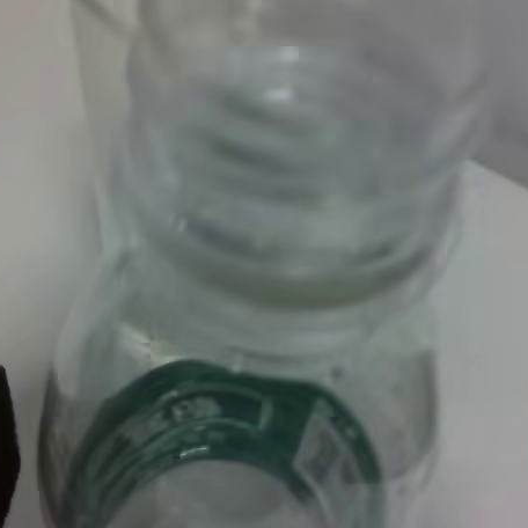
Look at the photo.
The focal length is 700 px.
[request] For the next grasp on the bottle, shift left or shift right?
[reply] right
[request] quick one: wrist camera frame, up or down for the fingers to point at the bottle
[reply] up
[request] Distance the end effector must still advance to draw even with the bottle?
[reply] approximately 25 cm
